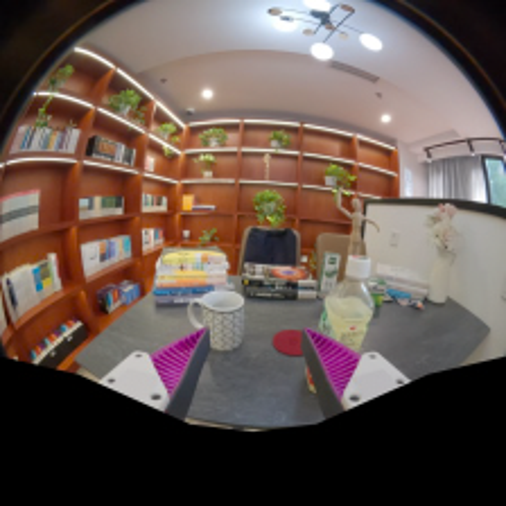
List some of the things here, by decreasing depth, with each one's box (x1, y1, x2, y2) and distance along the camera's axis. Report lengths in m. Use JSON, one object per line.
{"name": "green potted plant", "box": [199, 228, 219, 246], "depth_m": 2.698}
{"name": "green potted plant", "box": [194, 154, 217, 178], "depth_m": 2.435}
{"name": "green potted plant", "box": [253, 190, 287, 228], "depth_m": 2.412}
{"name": "green potted plant", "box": [199, 127, 228, 147], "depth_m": 2.315}
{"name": "green potted plant", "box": [269, 131, 291, 149], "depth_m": 2.300}
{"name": "green potted plant", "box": [325, 163, 357, 194], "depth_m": 2.274}
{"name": "office chair", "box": [237, 226, 300, 276], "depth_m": 1.296}
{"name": "office chair", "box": [316, 233, 366, 280], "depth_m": 1.268}
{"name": "wooden mannequin figure", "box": [337, 190, 380, 255], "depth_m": 0.589}
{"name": "red round coaster", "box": [273, 330, 303, 357], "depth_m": 0.374}
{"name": "white patterned mug", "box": [187, 291, 244, 350], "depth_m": 0.319}
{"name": "clear plastic bottle", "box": [319, 255, 375, 352], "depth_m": 0.199}

